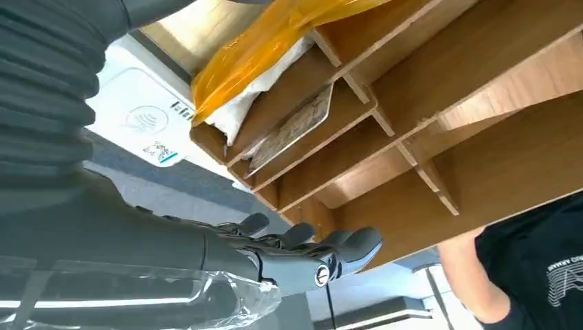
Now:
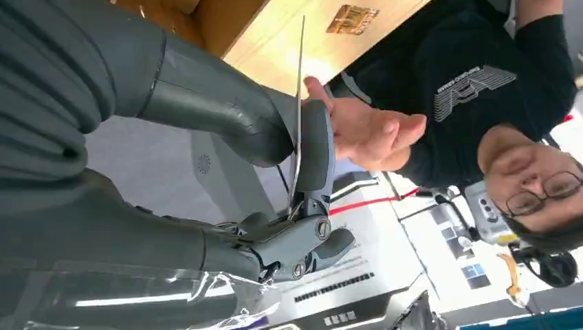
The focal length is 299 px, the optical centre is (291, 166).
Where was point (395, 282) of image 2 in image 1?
out of view
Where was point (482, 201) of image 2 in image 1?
out of view
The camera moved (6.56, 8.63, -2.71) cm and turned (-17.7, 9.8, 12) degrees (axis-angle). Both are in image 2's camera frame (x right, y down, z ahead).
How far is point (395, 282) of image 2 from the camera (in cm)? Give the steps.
Same point in image 1: out of view, so can't triangulate
Depth by eye ≈ 417.1 cm
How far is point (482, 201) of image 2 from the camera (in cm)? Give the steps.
Same point in image 1: out of view, so can't triangulate
Depth by eye ≈ 157.8 cm
